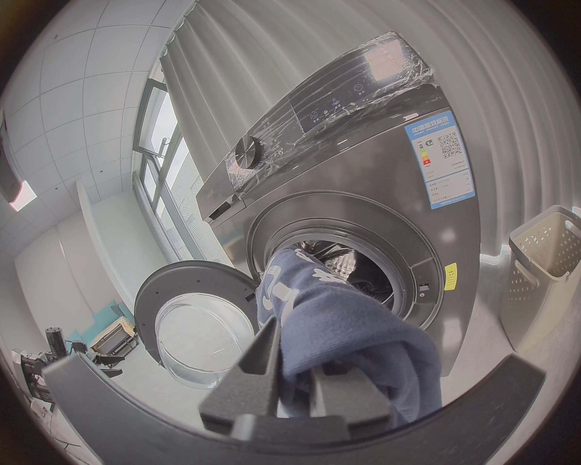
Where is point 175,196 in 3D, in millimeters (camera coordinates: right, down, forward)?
(-1891, -588, 2179)

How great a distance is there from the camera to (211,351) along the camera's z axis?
1.113 ft

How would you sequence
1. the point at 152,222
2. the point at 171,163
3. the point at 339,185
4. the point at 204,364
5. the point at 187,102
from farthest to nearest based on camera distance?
1. the point at 152,222
2. the point at 171,163
3. the point at 187,102
4. the point at 204,364
5. the point at 339,185

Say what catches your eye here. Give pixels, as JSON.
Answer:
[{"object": "laundry basket", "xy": [545, 272]}, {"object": "navy shirt", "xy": [339, 314]}]

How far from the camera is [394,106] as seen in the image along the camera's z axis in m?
0.13

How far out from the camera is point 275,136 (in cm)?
22.1

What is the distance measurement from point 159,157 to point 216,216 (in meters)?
2.62

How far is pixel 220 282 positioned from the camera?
37.9 cm

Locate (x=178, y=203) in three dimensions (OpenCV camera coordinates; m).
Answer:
(-1.853, -0.477, 2.226)

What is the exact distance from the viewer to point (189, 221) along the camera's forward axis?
229.7 cm

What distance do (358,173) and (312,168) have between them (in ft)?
0.22

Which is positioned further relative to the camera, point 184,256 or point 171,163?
point 184,256

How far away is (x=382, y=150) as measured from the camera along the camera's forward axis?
0.16m

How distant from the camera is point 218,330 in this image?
0.34 m

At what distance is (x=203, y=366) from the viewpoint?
352 mm

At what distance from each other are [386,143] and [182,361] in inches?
27.78

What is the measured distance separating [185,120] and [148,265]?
10.612 ft

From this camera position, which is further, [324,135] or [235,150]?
[235,150]
